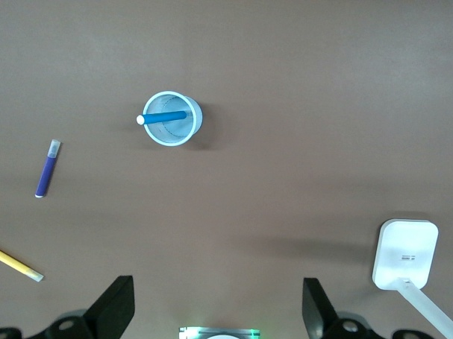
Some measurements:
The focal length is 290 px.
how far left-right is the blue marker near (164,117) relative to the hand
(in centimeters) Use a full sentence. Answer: The lateral offset of the blue marker near (164,117) from the gripper fingertips is 11.6 cm to the left.
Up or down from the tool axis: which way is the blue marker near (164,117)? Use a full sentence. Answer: To aim directly at the blue marker near (164,117), the end effector must shift, in its own frame, up.
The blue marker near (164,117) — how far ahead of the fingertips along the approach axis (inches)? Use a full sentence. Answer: The forward distance from the fingertips along the tool axis to the blue marker near (164,117) is 13.7 in.
